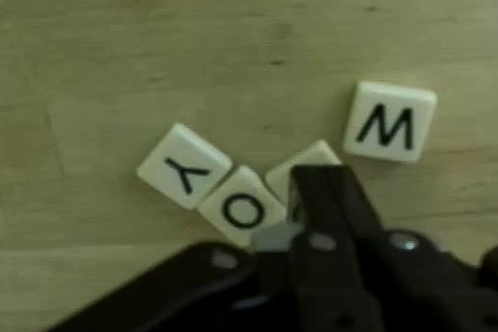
The camera is separated from the tile located at (392, 108) by 171 mm.
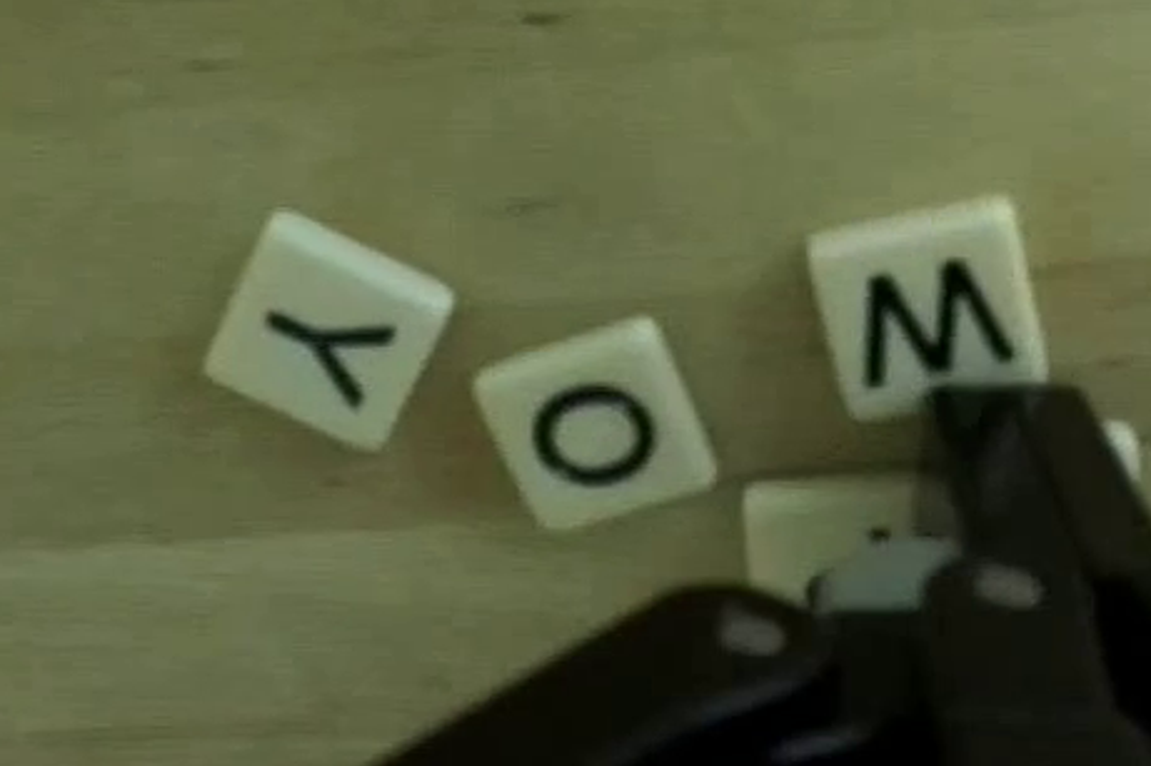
The camera is separated from the tile located at (335, 320) by 170 mm.
